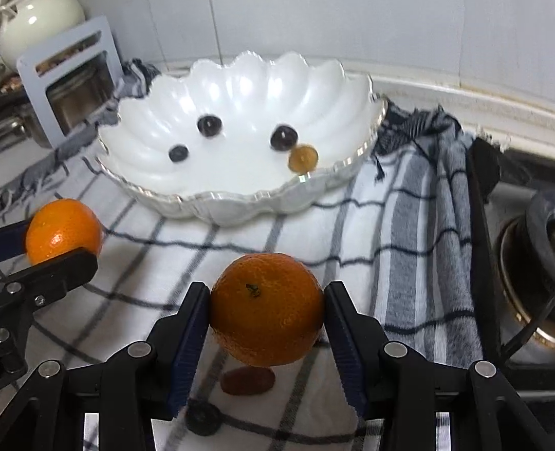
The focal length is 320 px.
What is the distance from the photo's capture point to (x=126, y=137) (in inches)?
11.94

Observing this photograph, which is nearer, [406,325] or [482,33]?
[406,325]

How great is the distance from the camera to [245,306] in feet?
0.353

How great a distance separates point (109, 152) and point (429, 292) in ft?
0.966

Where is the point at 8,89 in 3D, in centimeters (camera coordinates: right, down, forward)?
(-41.1, -20.1, 31.9)

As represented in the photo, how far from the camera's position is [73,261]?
12.2cm

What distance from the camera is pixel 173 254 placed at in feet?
0.833

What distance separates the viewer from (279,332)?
0.105m

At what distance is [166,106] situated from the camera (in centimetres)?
35.3

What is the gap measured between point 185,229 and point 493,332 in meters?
0.245

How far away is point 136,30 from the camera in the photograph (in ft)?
1.350

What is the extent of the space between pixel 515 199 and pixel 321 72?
0.871 ft

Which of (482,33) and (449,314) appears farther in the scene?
(482,33)

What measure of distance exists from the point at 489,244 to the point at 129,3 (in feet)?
1.844

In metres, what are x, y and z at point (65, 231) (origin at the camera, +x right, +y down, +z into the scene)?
(-0.103, 0.005, 0.130)

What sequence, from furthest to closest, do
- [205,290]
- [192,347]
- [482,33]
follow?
[482,33]
[205,290]
[192,347]

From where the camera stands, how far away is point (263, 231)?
26.3 centimetres

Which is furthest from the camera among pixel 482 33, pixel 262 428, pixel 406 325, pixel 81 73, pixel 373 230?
pixel 81 73

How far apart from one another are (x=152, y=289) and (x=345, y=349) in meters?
0.183

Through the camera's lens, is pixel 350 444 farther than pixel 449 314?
No

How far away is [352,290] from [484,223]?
10.5 cm

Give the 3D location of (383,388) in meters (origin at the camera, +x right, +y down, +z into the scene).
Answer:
(0.027, 0.042, 0.070)

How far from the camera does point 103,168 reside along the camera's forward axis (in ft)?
0.753
